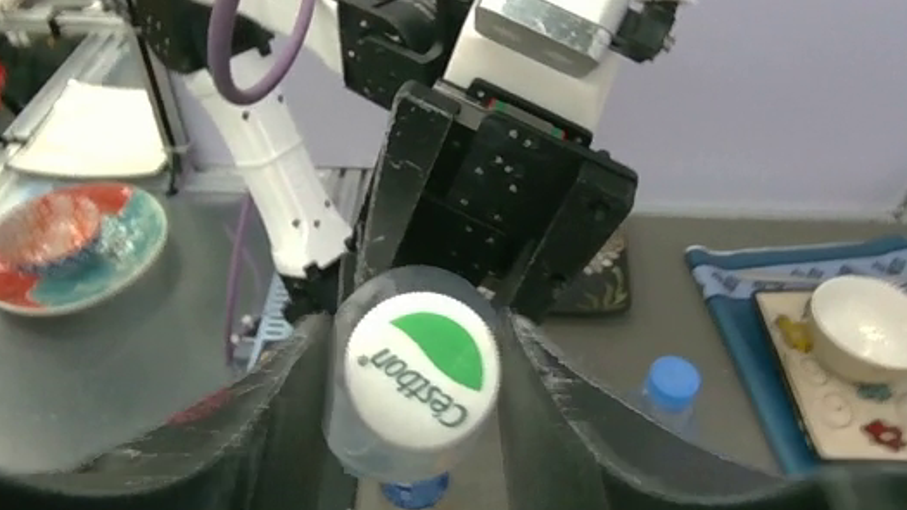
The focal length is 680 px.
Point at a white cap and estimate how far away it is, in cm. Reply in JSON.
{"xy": [420, 351], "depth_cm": 13.2}
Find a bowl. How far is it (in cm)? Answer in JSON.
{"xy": [873, 331], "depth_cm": 69.3}
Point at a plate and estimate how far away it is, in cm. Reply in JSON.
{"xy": [135, 223], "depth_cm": 83.3}
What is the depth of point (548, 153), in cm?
23.9
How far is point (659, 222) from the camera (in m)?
0.874
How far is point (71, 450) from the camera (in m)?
0.637
